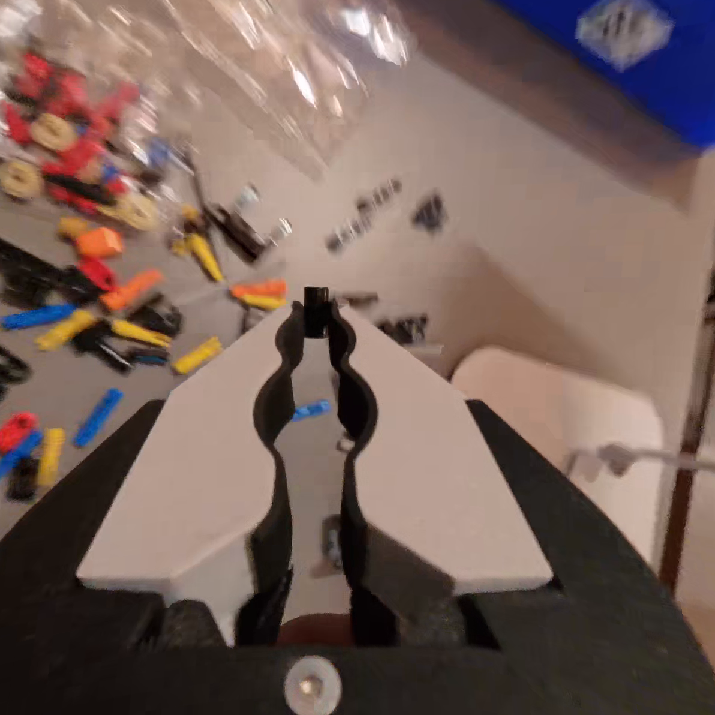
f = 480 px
<question>i need the depth for the surface at (579,82)</question>
<answer>About 31.1 centimeters.</answer>
<question>Check whether the surface at (213,271) lies at a greater depth than the surface at (636,537). Answer yes or no.</question>
<answer>No.</answer>
<question>How far away from the viewer does the surface at (444,332) sit?</question>
<answer>About 25.9 centimeters.</answer>
<question>Between the surface at (636,537) and the surface at (213,271), what's the distance?</question>
<answer>About 29.2 centimeters.</answer>
<question>How far away from the viewer does the surface at (52,439) sit?</question>
<answer>About 16.8 centimeters.</answer>
<question>Does the surface at (636,166) appear closer to the camera than the surface at (459,203) in this picture? Answer yes or no.</question>
<answer>No.</answer>
<question>How far is the surface at (636,166) to the surface at (459,203)?</question>
<answer>About 14.9 centimeters.</answer>
